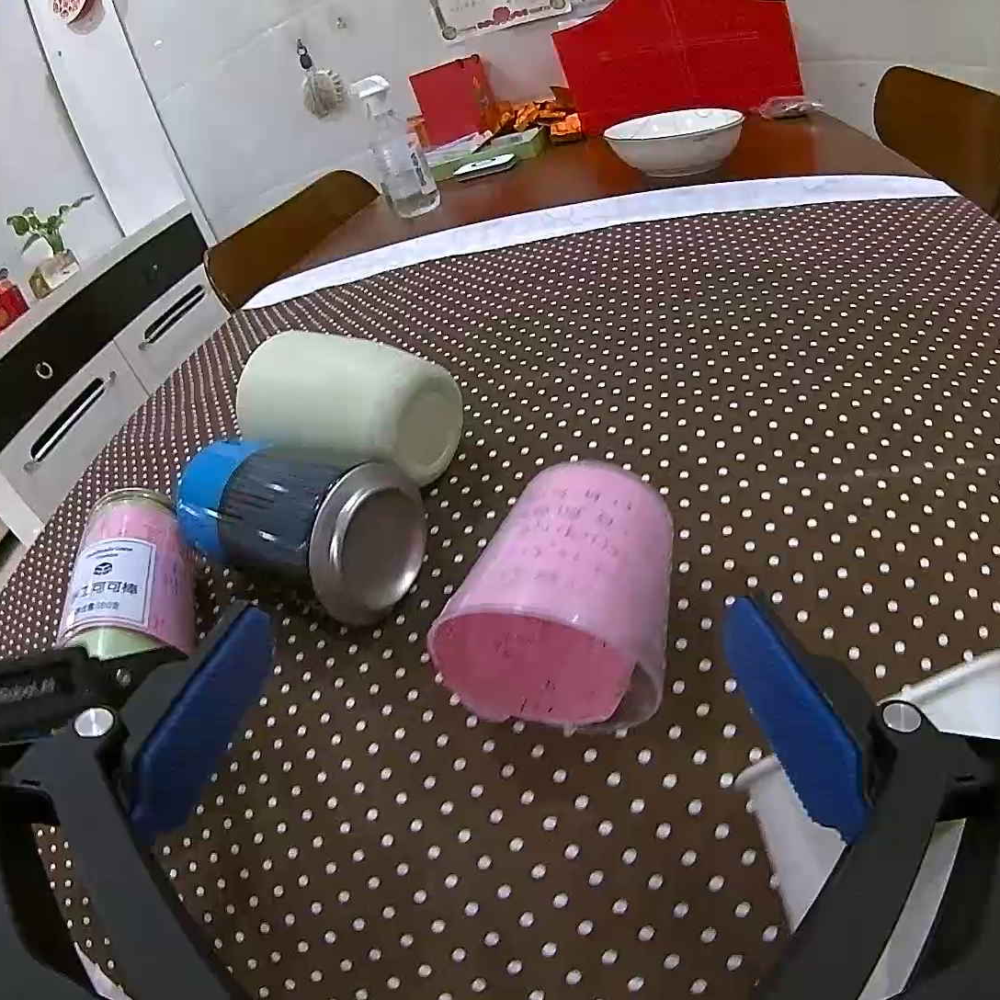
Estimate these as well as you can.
Sorting the image centre and the white cabinet located at 81,389 by x ascending, which comes first, the centre or the object?
=> the object
If the cream cup located at 347,403 were slid straight toward the pink cup located at 559,593, would it move left or right across the image?
=> right
If y increases upward from the bottom of the image, is the y of the spray bottle located at 402,160 minus the y of the cream cup located at 347,403 positive or negative?
=> positive
